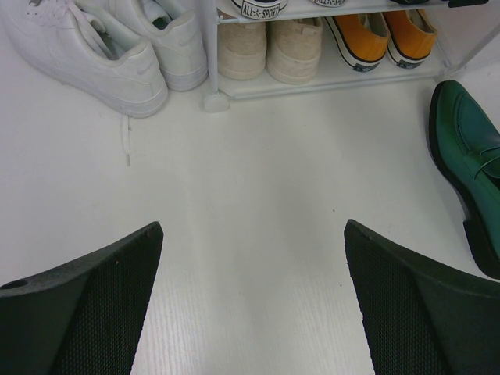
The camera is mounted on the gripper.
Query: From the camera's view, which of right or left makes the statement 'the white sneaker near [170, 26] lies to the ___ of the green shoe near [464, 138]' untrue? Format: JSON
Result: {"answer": "right"}
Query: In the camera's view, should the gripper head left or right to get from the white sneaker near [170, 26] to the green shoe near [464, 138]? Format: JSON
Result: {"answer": "right"}
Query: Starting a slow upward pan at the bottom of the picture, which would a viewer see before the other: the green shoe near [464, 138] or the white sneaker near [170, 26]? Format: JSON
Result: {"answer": "the green shoe"}
